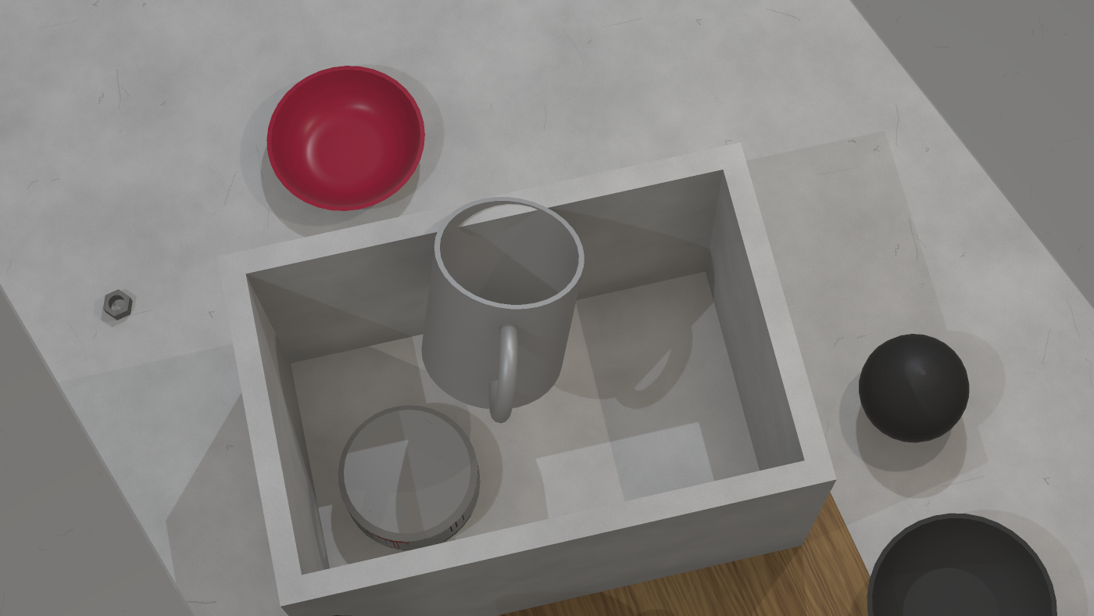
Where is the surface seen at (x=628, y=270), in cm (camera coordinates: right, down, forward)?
(5.1, -2.3, 118.0)

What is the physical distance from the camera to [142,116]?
1.263 metres

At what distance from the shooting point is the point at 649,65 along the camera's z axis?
126.7cm

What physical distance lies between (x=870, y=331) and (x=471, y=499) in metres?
0.279

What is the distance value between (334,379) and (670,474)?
0.726 feet

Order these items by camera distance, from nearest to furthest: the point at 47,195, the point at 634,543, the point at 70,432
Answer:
1. the point at 634,543
2. the point at 47,195
3. the point at 70,432

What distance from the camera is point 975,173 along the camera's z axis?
1.237 m

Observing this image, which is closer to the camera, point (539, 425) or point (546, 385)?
point (546, 385)

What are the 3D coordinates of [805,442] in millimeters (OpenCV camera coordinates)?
(138, 72, 1004)

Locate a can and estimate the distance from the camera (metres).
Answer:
(409, 477), 1.138 metres

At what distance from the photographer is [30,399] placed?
2.133m

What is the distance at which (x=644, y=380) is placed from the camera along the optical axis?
3.910 ft

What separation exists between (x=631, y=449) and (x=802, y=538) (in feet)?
0.396

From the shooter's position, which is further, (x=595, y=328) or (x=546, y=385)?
(x=595, y=328)

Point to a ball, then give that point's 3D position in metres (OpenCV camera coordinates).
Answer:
[913, 388], at (0.219, 0.048, 1.123)

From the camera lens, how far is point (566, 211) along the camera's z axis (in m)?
1.063

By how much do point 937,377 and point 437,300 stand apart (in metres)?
0.311

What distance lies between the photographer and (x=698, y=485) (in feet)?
3.274

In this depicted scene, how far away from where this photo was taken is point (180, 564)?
1.163 metres
